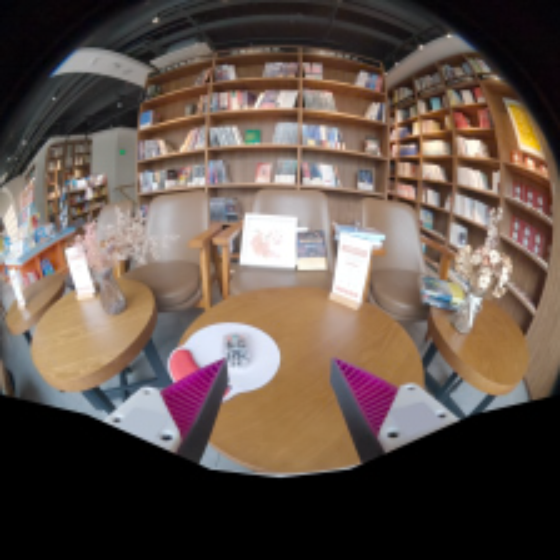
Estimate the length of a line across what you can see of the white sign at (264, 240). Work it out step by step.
Actual size ~ 28.8 cm
Opposite edges: (243, 240), (296, 240)
Apparent size = 296 - 243 = 53 px
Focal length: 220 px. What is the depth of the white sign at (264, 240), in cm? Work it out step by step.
Distance from the camera = focal length * actual size / apparent size = 220 * 28.8 / 53 = 119.5 cm
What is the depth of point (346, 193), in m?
2.187
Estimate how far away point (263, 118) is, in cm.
179.3
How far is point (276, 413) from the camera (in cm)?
34.4
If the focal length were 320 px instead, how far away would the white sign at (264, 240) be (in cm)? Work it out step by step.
Distance from the camera = focal length * actual size / apparent size = 320 * 28.8 / 53 = 173.9 cm
